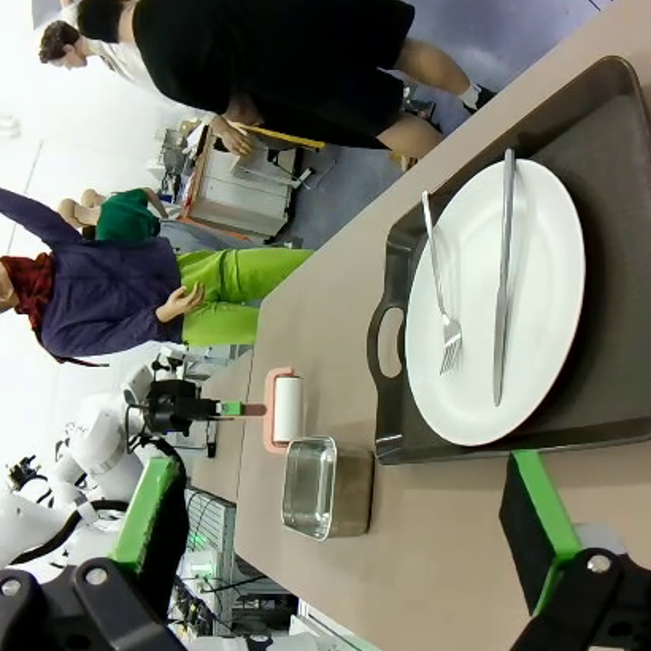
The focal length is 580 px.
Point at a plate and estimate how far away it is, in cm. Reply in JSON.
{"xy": [545, 307], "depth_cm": 43.6}
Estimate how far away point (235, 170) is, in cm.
385.4
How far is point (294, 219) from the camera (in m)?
4.107
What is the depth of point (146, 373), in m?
0.968
